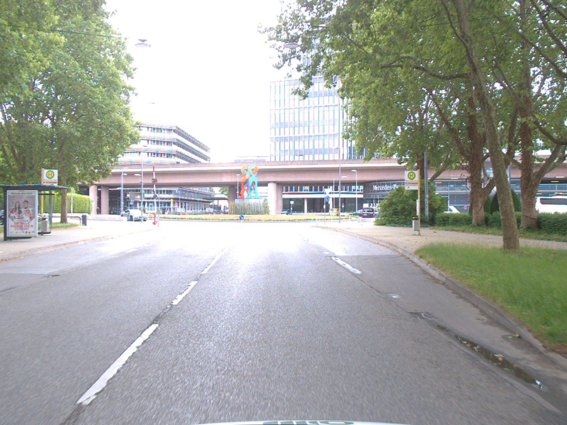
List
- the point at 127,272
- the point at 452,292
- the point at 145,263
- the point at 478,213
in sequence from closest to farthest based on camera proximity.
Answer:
the point at 452,292 < the point at 127,272 < the point at 145,263 < the point at 478,213

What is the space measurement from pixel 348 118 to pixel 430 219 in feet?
37.3

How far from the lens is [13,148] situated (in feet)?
148

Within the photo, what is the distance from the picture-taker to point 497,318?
8510 millimetres

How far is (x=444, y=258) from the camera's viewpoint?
14.3 m

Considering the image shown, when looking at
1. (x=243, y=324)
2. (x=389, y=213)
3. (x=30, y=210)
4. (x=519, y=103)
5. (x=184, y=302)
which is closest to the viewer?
(x=243, y=324)

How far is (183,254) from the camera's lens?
20.3 m

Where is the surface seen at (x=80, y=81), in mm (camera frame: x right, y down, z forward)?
(-14479, -8938, 40721)

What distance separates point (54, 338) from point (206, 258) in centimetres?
1145

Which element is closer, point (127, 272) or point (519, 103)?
point (127, 272)

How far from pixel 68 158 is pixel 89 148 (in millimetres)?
3510

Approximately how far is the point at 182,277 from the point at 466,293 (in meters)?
6.24

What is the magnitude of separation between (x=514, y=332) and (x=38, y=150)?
137 ft

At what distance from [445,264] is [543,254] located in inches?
124

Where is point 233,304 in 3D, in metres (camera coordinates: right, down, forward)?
(-0.82, 1.44, 9.36)

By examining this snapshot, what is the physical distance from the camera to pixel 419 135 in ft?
141

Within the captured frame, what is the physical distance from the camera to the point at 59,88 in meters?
42.3

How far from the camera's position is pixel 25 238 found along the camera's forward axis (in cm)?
2553

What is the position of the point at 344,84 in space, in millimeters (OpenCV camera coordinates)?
(2529, -5010, 23543)

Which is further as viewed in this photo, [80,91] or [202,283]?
[80,91]

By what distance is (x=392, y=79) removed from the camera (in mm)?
21609

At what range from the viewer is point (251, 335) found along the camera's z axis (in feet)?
23.6

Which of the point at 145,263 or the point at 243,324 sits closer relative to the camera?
the point at 243,324
